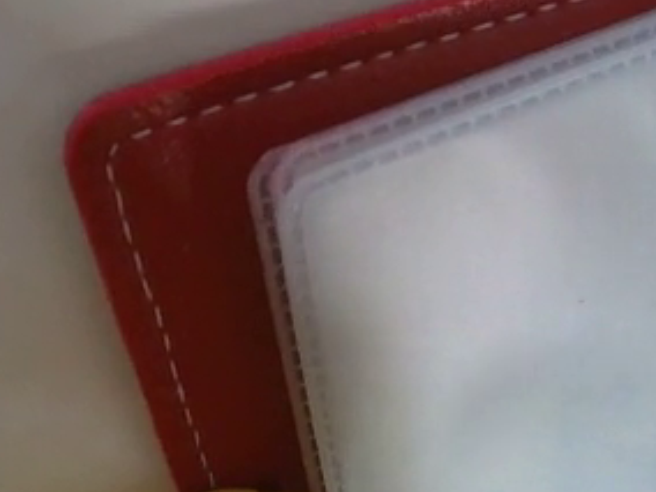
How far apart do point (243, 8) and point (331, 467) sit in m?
0.045

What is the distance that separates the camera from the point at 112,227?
3.00 inches

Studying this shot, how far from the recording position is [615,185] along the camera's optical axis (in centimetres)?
8.8

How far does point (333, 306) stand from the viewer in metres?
0.083

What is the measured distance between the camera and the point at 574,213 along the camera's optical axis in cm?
8.8

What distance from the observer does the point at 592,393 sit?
0.323ft

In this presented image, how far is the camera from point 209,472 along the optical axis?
0.090m

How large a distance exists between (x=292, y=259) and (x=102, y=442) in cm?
2.6

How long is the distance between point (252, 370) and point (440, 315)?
0.018 metres

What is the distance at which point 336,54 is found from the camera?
0.251 ft

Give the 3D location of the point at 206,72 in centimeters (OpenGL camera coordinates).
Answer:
(-1.0, 1.4, -7.3)

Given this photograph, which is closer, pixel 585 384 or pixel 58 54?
pixel 58 54

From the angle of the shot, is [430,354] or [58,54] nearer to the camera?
[58,54]

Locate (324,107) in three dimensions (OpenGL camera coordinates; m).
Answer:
(0.000, 0.012, -0.077)

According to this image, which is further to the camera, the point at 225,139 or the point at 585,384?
the point at 585,384

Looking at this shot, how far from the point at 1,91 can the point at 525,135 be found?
0.045 meters

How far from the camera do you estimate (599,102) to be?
8.3 cm

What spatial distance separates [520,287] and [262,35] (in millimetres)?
35

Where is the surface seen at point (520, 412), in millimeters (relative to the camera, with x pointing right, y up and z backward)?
(20, -17, -96)

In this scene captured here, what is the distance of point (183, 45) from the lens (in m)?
0.072

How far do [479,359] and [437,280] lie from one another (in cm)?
1.1
